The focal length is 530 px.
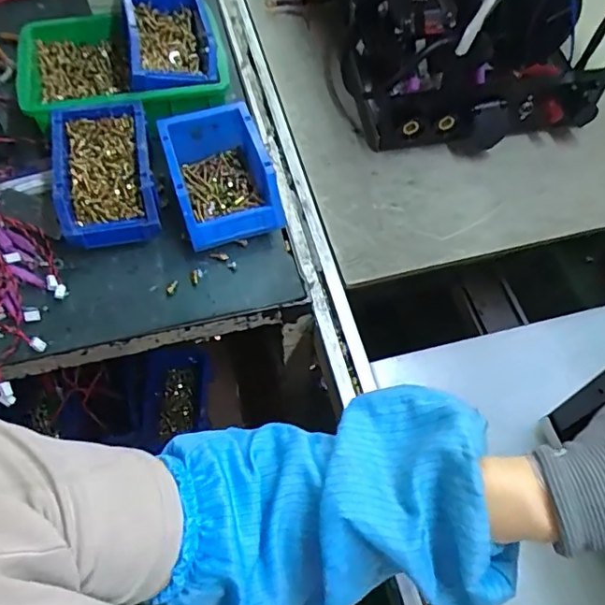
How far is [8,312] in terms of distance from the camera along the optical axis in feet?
1.799

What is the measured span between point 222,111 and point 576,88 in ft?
1.450

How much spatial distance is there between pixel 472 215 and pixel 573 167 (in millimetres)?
162

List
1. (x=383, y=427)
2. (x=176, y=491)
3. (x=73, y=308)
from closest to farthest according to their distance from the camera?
(x=176, y=491), (x=383, y=427), (x=73, y=308)

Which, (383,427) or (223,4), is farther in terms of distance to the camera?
(223,4)

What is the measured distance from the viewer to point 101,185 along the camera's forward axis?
58.4 centimetres

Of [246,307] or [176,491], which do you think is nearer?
[176,491]

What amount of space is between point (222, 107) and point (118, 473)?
47.3 centimetres

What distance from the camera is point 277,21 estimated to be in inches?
35.07

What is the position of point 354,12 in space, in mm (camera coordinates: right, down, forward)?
(76, -419, 764)

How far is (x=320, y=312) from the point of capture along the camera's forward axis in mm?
597

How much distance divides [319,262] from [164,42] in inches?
14.05

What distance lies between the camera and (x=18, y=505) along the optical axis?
0.703 feet

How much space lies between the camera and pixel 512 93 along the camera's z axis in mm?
672

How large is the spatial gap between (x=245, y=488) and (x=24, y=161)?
55.9 centimetres

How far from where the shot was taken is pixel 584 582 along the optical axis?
1.471 feet

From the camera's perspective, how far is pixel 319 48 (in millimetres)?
835

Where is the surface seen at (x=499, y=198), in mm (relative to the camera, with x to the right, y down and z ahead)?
(250, -131, 669)

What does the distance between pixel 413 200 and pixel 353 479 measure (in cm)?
45.8

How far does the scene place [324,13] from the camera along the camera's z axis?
0.839 m

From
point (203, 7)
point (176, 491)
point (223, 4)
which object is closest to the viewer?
point (176, 491)

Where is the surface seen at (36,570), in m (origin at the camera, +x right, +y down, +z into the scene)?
(-0.108, 0.109, 0.215)

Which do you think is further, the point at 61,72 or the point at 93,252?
the point at 61,72
